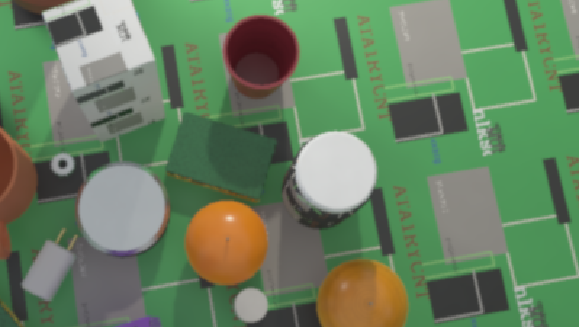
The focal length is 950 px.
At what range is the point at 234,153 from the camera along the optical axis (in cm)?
87.9

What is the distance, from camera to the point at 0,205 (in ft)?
2.601

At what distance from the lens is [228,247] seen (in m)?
0.820

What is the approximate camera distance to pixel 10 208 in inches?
32.56

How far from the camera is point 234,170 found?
34.51 inches

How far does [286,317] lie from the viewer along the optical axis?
0.883 meters

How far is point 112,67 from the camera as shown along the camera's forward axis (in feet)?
2.291
